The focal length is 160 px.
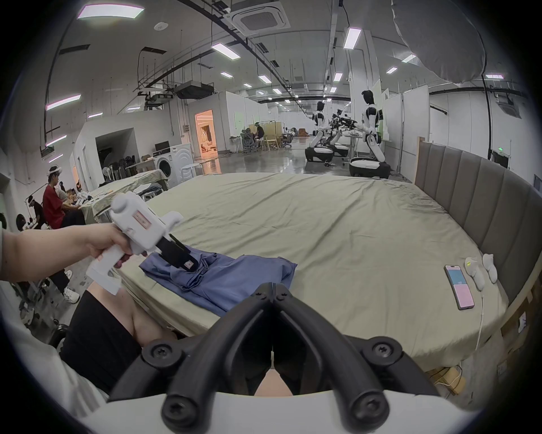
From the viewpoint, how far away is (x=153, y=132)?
539.6cm

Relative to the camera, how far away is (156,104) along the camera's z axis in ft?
16.618

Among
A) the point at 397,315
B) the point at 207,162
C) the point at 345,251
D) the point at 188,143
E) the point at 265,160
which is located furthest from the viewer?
the point at 207,162

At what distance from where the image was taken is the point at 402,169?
2.512 meters

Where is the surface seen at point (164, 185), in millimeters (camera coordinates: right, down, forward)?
(-1527, -454, 1961)

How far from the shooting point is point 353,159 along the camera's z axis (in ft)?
8.201

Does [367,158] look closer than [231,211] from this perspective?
No

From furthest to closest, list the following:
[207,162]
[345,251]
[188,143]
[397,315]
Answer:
[207,162]
[188,143]
[345,251]
[397,315]

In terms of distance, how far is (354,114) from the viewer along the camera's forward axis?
4563 mm

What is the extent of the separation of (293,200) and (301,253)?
1.222ft

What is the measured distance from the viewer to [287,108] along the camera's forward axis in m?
7.078

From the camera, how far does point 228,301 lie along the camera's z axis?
11.13 inches

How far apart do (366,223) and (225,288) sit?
0.513 m

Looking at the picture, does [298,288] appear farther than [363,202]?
No

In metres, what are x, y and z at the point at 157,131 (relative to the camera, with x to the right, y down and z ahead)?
(-5.275, -3.988, 5.594)

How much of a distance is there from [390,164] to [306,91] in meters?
6.621

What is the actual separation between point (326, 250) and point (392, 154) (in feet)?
12.738

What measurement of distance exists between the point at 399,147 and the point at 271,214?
3580 mm

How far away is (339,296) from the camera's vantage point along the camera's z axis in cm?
30.0

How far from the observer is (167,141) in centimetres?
620.1

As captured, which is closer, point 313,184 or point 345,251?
point 345,251

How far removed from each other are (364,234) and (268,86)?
30.512 feet

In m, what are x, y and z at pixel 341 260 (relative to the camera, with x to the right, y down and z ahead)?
(0.189, 0.115, 0.392)
